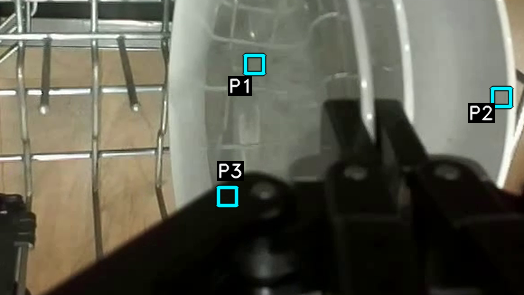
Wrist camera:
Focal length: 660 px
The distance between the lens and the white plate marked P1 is 268 millimetres.
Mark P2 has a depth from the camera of 230 millimetres.
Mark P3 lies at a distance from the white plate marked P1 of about 154 millimetres.
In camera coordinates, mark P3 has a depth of 121 millimetres.
